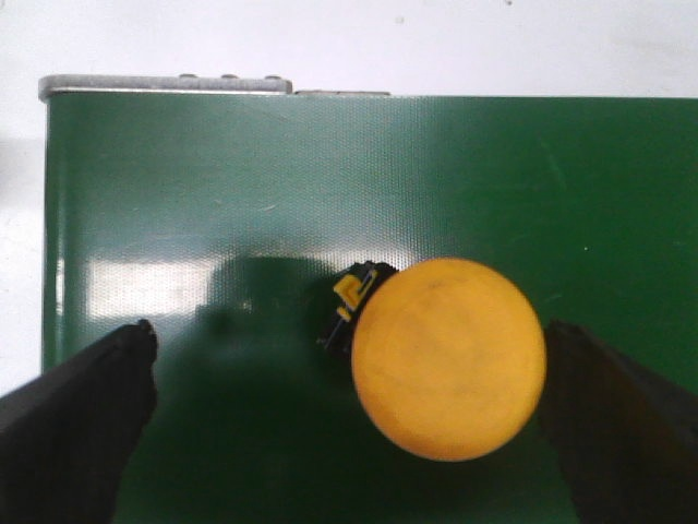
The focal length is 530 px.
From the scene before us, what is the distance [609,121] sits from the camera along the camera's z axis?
0.187 m

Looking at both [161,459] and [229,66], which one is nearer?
[161,459]

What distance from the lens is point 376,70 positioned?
9.93 inches

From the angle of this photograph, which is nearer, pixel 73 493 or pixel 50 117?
pixel 73 493

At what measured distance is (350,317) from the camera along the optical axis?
16.8 cm

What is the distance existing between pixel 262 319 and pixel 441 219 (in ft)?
0.220

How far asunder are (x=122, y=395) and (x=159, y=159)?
0.098m

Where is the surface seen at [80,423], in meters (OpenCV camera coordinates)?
(-0.039, 0.027, 0.078)

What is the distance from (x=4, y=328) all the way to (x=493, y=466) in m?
0.202

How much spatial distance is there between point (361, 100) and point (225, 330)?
0.087m

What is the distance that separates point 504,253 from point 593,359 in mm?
94

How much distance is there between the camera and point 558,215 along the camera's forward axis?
18.3 centimetres

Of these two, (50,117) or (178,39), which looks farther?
(178,39)

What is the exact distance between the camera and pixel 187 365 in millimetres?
167

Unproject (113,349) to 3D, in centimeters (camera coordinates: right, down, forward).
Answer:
(-3.9, 1.8, 8.9)

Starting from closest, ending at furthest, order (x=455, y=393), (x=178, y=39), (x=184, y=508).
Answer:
(x=455, y=393), (x=184, y=508), (x=178, y=39)

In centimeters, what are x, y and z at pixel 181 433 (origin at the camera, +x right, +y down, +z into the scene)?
(-5.2, 6.0, 16.6)

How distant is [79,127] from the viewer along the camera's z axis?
0.169 m

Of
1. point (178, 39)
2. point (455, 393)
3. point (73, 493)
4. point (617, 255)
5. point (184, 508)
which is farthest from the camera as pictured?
point (178, 39)

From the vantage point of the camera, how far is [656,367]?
18.2cm

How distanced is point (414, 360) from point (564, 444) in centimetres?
3.0

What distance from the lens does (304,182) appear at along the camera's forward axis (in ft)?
0.576

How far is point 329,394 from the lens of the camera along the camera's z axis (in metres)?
0.171
